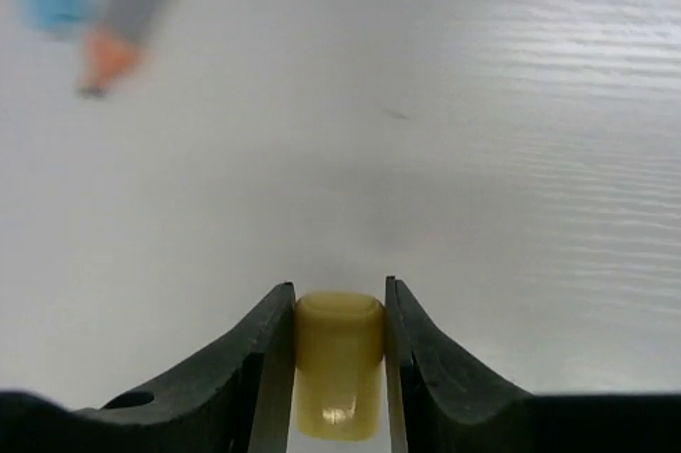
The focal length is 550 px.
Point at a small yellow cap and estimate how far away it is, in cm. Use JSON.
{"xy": [337, 323], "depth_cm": 13.5}
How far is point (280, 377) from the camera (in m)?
0.111
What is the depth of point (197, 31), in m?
0.221
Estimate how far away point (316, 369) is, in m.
0.140
